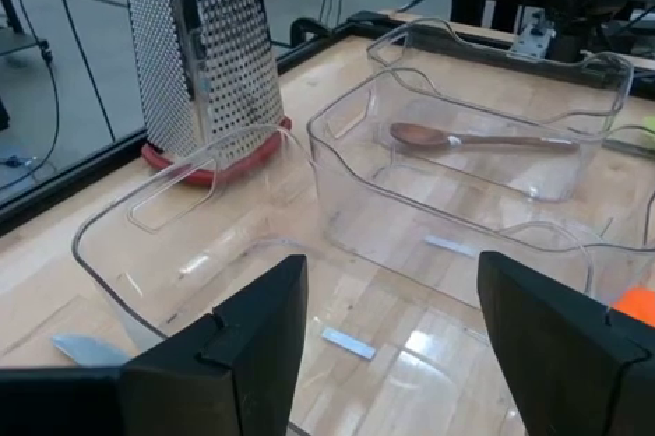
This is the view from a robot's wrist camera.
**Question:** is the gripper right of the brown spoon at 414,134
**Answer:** No

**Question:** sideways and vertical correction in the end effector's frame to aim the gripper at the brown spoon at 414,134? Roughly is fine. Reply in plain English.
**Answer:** The gripper should go 68 mm to the right and 67 mm down.

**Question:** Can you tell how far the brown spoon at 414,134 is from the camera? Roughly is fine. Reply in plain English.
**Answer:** Around 538 mm.

